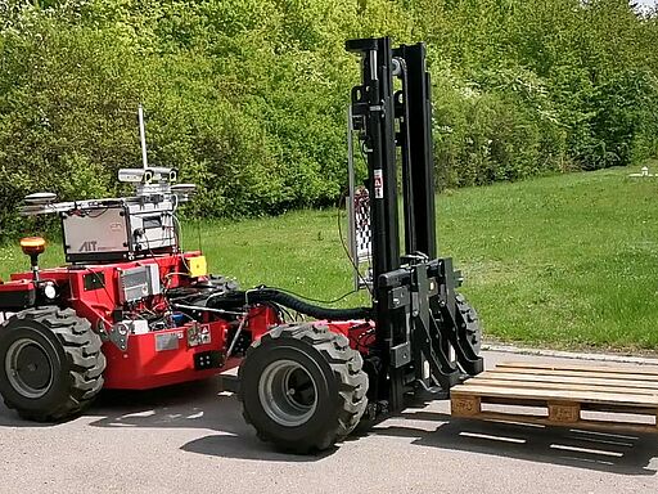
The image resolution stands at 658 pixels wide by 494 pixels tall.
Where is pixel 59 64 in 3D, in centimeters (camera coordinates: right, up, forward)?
(-693, 468, 2705)

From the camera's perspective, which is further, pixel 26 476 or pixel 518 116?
pixel 518 116

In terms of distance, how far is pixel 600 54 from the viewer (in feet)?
198

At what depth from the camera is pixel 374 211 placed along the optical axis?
7.63 m

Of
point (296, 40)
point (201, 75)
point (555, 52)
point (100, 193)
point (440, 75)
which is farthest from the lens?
point (555, 52)

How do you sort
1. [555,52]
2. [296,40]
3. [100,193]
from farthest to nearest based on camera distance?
[555,52] > [296,40] > [100,193]

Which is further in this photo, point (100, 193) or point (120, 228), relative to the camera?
point (100, 193)

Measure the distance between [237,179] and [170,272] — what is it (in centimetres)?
2188

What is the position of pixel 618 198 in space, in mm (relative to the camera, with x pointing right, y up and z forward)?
(8736, 1453, 31447)

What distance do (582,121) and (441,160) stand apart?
17.3 meters

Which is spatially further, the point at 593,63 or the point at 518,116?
the point at 593,63

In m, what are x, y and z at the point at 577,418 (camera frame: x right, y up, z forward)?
(1.66, -1.14, 6.96)

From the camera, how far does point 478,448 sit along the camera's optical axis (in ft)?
23.8

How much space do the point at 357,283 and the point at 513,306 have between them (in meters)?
5.60

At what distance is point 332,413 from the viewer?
7.07 meters

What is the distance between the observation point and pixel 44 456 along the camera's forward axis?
773 cm

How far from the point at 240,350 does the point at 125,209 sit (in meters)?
1.57

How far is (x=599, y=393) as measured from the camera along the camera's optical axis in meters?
7.07

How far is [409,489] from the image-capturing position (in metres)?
6.51

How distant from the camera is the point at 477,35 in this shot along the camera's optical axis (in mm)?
59017

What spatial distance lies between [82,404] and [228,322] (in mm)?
1366

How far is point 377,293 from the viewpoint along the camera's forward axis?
7.57 metres

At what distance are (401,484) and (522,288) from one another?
8.44 meters
